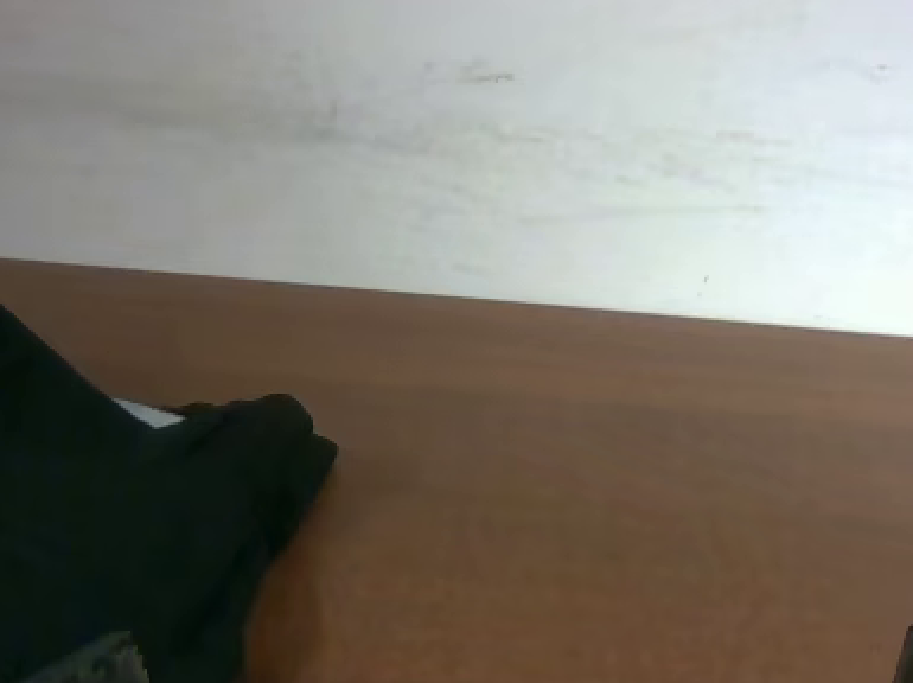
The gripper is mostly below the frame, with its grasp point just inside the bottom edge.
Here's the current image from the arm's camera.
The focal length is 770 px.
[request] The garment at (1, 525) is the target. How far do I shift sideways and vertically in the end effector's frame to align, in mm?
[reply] Left by 224 mm, down by 118 mm.
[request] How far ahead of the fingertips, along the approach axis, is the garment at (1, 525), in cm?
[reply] 19.6 cm.
